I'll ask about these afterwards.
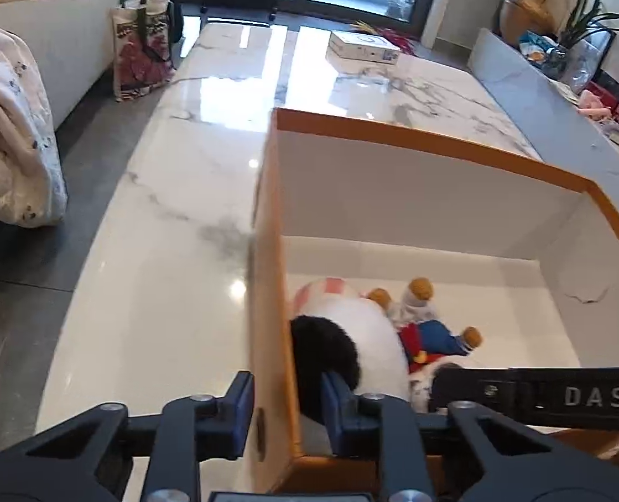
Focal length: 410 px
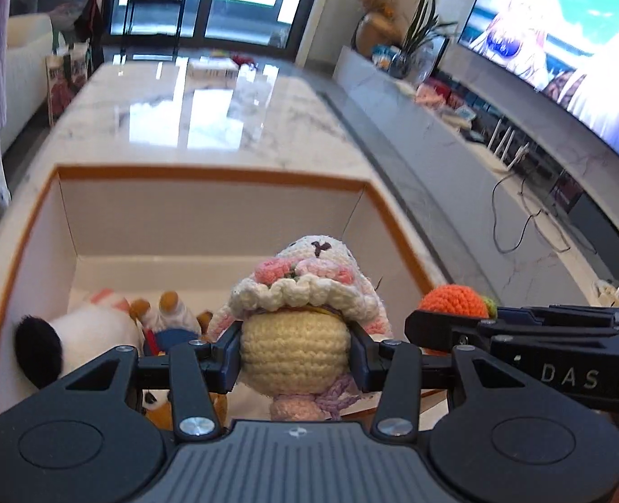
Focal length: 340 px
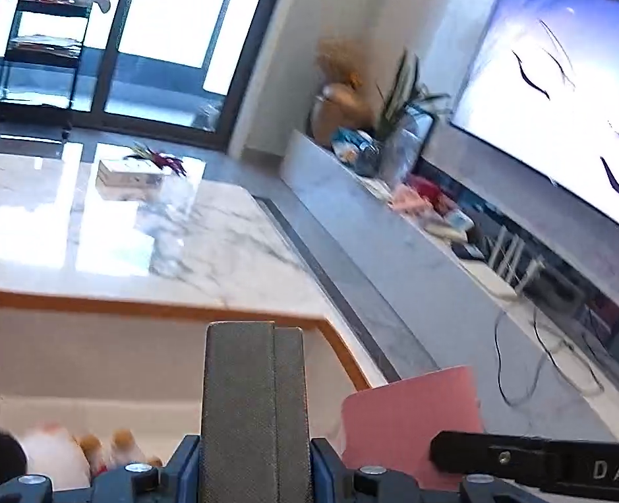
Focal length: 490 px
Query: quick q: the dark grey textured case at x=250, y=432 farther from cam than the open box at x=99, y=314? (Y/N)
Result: N
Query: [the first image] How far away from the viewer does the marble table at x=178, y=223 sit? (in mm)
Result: 334
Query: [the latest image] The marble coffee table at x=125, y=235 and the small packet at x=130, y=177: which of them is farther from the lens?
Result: small packet
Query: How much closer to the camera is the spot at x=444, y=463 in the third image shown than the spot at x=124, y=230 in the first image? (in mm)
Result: 129
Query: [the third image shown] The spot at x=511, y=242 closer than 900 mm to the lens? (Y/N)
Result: N
